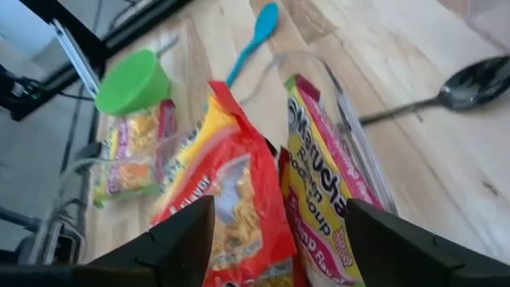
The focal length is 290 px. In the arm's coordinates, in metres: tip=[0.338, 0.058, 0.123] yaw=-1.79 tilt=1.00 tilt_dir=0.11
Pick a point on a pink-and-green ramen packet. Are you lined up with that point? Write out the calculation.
Pink-and-green ramen packet: at (320, 212)
Spot straight below the gripper: (325, 248)
Offset right in the image: about 0.000 m
Offset up in the image: about 0.019 m
Image right, in the arm's axes = (cos(yaw), sin(yaw)) = (cos(-1.79), sin(-1.79)) = (-0.217, -0.976)
Image up, in the arm's axes = (-sin(yaw), cos(yaw)) = (0.976, -0.217)
Move = offset right * image right + offset up * image up = 0.000 * (-0.217, -0.976) + 0.019 * (0.976, -0.217) = (0.019, -0.004) m
New position = tip + move = (0.338, 0.058) + (0.019, -0.004) = (0.357, 0.054) m
Distance to move = sqrt(0.019^2 + (-0.004)^2) = 0.019 m
Lined up (within 0.02 m)? 0.019 < 0.02, so yes
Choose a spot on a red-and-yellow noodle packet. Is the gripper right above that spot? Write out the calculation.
Red-and-yellow noodle packet: at (236, 203)
Spot straight below the gripper: (325, 248)
Offset right in the image: about -0.028 m
Offset up in the image: about 0.012 m
Image right, in the arm's axes = (cos(yaw), sin(yaw)) = (cos(-1.79), sin(-1.79)) = (-0.217, -0.976)
Image up, in the arm's axes = (-sin(yaw), cos(yaw)) = (0.976, -0.217)
Move = offset right * image right + offset up * image up = -0.028 * (-0.217, -0.976) + 0.012 * (0.976, -0.217) = (0.018, 0.025) m
New position = tip + move = (0.338, 0.058) + (0.018, 0.025) = (0.356, 0.083) m
Distance to move = sqrt(0.018^2 + 0.025^2) = 0.031 m
Lined up (within 0.02 m)? 0.031 >= 0.02, so no
